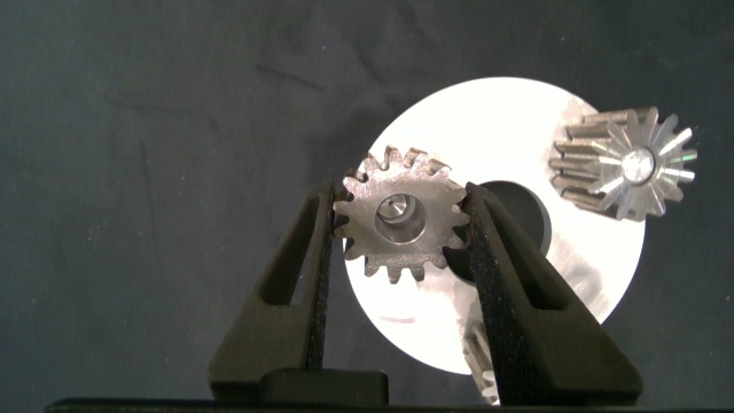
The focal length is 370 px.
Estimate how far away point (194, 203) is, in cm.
16.7
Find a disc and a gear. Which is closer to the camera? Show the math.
Disc: at (487, 124), depth ≈ 16.0 cm
Gear: at (404, 212), depth ≈ 12.5 cm
Compare the depths: 12.5 < 16.0
Closer to the camera: gear
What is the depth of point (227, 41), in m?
0.157
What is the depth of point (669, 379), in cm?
19.2
